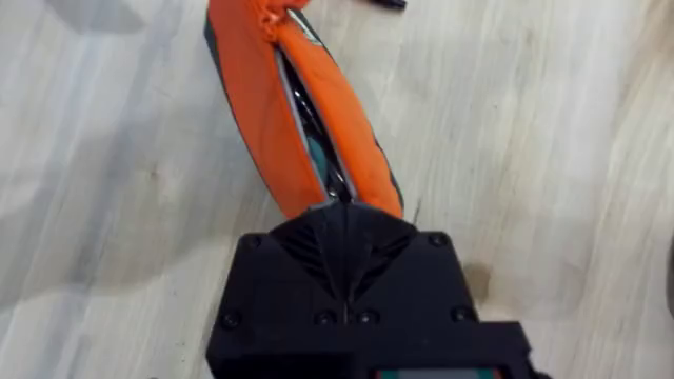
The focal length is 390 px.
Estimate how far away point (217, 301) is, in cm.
29.6
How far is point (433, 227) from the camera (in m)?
0.301
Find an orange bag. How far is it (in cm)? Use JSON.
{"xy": [298, 112], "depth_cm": 21.6}
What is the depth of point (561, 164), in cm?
30.6
